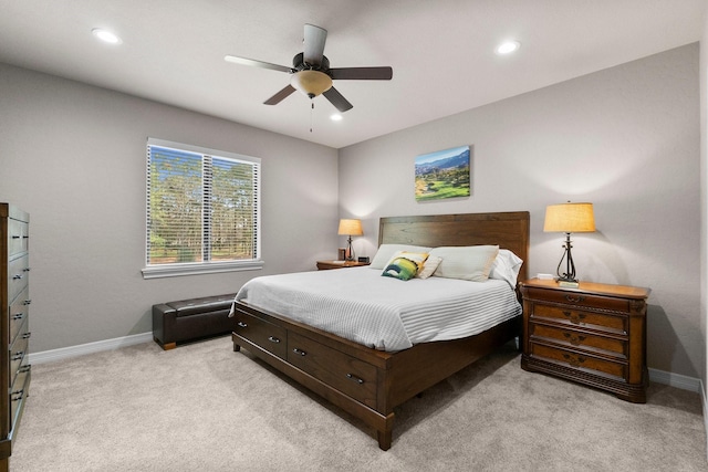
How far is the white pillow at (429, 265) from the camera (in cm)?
326.2
